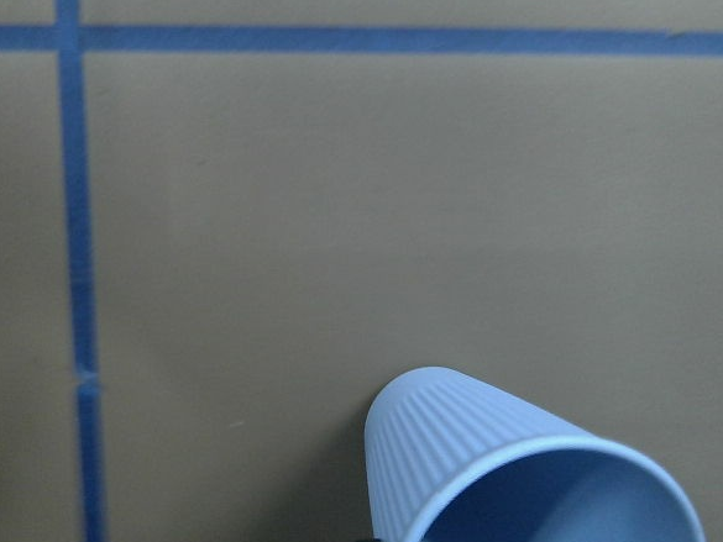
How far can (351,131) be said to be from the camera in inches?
8.86

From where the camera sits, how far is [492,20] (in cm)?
22.2

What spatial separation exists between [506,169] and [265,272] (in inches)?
4.15

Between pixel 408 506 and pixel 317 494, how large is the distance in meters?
0.099

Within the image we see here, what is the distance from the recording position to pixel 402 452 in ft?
0.600

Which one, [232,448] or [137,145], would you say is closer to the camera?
[137,145]

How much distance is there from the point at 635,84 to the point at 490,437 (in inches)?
6.07

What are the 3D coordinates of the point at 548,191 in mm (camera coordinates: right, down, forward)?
(75, -32, 234)

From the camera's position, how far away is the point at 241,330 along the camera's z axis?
234 millimetres

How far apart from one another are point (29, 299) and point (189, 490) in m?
0.103

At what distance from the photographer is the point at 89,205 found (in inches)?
8.77

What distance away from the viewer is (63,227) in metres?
0.223

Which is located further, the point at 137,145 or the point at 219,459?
the point at 219,459

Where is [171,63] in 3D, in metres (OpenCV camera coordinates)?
(-0.073, -0.079, 0.217)

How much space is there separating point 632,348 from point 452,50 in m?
0.145

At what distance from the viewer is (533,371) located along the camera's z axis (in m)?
0.245

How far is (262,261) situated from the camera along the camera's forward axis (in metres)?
0.230

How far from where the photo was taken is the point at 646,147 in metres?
0.234

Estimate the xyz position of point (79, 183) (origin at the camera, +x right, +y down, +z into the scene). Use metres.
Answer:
(-0.110, -0.034, 0.221)

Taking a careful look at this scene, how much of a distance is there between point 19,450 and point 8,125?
13.2cm
